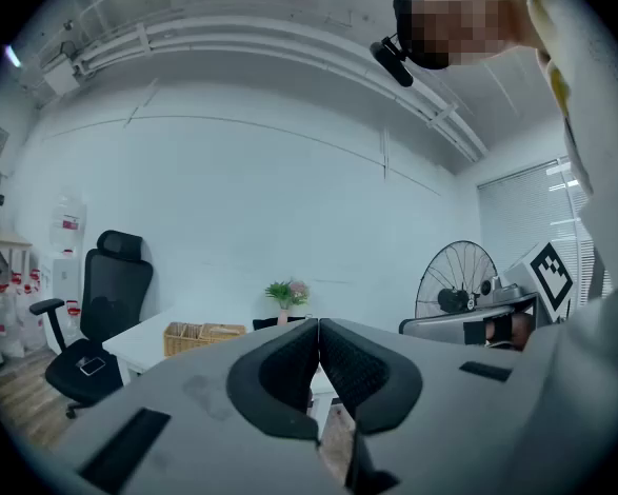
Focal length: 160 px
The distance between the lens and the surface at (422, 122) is 153.0 cm.
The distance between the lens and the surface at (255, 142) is 100.3 cm.
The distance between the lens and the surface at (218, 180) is 93.0 cm.
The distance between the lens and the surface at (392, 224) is 123.5 cm.
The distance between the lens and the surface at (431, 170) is 146.3 cm.
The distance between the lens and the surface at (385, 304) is 116.9 cm.
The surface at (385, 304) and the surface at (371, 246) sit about 49.1 cm from each other.
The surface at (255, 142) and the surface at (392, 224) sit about 126.4 cm from each other.
